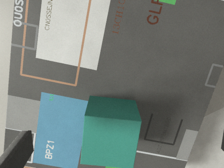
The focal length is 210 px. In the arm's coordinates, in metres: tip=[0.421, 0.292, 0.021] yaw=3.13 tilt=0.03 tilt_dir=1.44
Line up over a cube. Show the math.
Cube: pixel (110, 132)
Going straight down, the gripper lands at: (121, 94)
Gap right in the picture ≈ -0.010 m
Gap up in the picture ≈ -0.015 m
Picture right, in the arm's axes = (cos(yaw), sin(yaw)) = (cos(3.13), sin(3.13)) = (-1.000, 0.012)
Picture up, in the arm's axes = (-sin(yaw), cos(yaw)) = (-0.012, -1.000)
Move = gap right · picture right + gap up · picture up = -0.010 · (-1.000, 0.012) + (-0.015) · (-0.012, -1.000) = (0.010, 0.015) m
Target = tip + move = (0.421, 0.292) + (0.010, 0.015) = (0.431, 0.307) m
Length of the move = √(0.010² + 0.015²) = 0.018 m
Lined up before moving (within 0.02 m)? 0.018 < 0.02, so yes
